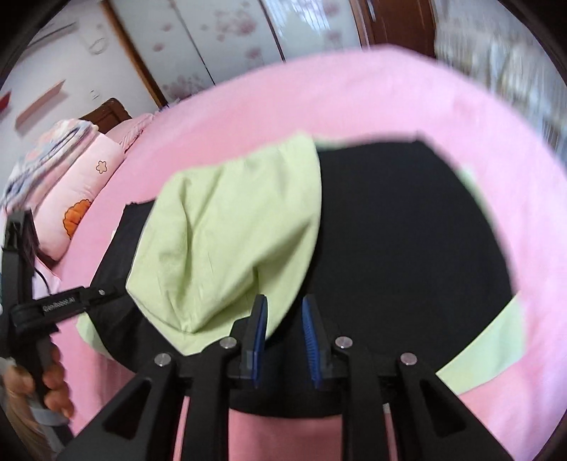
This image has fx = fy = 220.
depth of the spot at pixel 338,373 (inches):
2.6
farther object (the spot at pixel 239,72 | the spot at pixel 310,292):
spot at pixel 239,72
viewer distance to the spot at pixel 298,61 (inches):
33.5
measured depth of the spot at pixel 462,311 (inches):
4.5
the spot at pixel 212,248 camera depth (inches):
8.0
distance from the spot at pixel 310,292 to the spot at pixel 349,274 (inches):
1.3
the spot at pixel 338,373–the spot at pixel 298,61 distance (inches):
50.6
